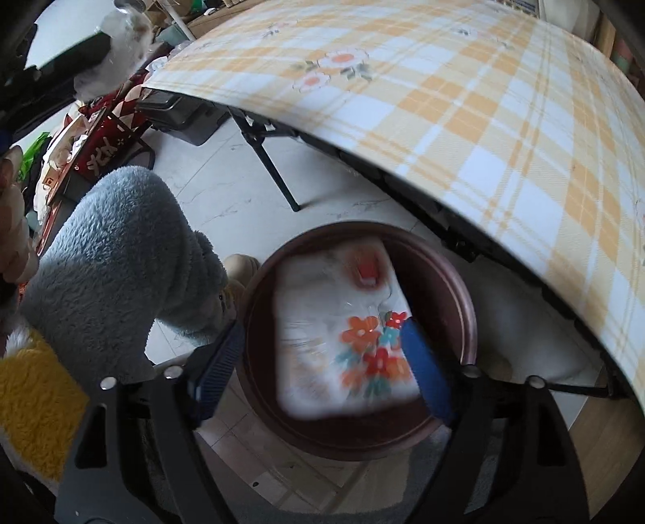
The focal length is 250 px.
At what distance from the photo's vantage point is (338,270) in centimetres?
26.4

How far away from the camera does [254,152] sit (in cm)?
82.1

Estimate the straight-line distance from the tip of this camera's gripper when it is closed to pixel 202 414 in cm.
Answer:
7.9

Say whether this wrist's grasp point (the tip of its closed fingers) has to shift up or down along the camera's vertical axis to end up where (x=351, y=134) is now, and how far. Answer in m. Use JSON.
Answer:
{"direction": "up", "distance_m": 0.100}

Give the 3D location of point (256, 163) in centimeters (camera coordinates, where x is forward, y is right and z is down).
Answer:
(79.8, -22.9, -33.1)

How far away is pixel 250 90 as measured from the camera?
156 mm

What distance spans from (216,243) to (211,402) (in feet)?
2.415

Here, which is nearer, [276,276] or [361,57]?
[361,57]

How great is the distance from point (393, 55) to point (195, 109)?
3.311 feet

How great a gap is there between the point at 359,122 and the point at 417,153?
0.120 ft

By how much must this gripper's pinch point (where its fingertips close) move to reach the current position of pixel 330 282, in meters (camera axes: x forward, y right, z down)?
(0.133, 0.007, -0.011)

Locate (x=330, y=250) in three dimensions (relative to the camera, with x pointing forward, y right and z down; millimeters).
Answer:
(274, 9, -9)

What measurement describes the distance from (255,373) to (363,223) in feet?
0.673

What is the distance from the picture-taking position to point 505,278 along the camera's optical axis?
49.0 cm

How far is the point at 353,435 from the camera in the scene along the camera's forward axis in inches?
8.41

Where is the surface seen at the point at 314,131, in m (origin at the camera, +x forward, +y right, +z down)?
(0.122, -0.005, -0.068)

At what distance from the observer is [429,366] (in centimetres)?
8.0

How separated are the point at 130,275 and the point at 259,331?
15.9cm

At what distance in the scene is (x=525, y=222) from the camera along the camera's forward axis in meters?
0.080

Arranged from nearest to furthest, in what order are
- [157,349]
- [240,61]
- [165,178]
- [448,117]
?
[448,117], [240,61], [157,349], [165,178]

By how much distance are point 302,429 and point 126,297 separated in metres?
0.231

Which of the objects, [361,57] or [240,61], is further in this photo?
[240,61]

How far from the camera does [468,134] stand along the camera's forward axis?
9.9 cm

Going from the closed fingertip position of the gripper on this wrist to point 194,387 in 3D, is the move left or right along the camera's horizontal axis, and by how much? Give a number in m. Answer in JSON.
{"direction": "left", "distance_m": 0.042}

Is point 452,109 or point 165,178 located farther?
point 165,178

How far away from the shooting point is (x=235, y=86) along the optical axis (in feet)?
0.547

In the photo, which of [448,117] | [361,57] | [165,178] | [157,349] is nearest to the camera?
[448,117]
